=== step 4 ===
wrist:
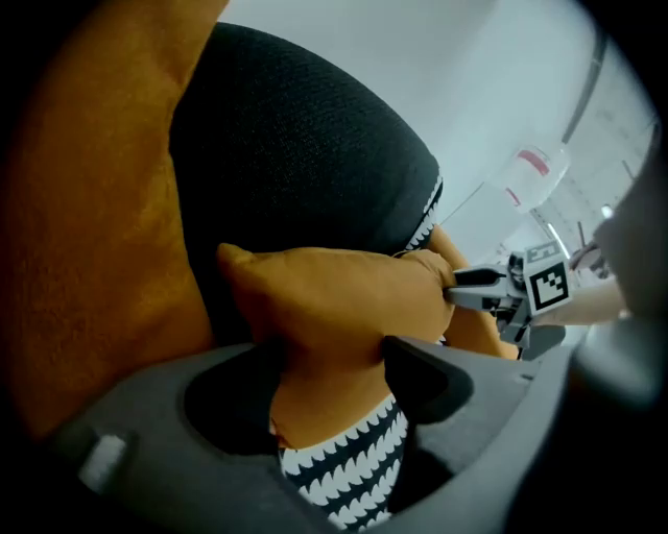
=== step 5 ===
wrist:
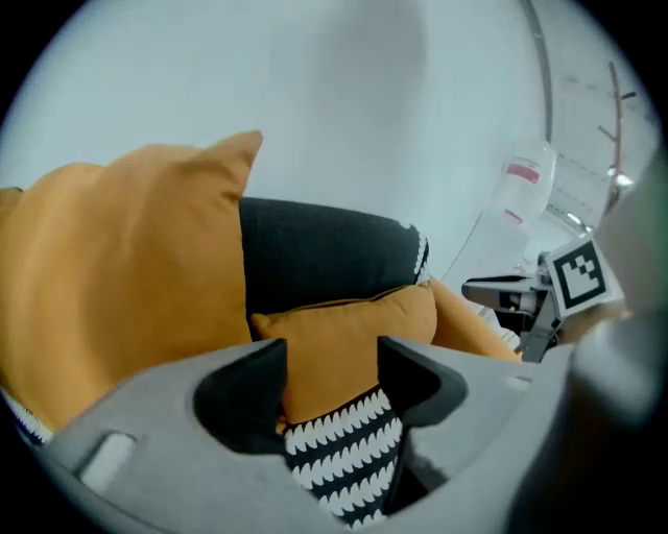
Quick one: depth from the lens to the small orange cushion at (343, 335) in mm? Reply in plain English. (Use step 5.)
I'd say 188 mm.
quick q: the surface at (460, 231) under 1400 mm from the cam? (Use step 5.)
Yes
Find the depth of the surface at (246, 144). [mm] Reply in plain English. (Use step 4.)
The surface at (246, 144) sits about 89 mm away.
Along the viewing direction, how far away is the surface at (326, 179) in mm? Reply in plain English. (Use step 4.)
It's 146 mm away.
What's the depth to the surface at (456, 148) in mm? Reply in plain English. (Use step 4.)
Looks like 294 mm.
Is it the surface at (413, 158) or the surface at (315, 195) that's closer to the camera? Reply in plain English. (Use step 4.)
It's the surface at (315, 195).
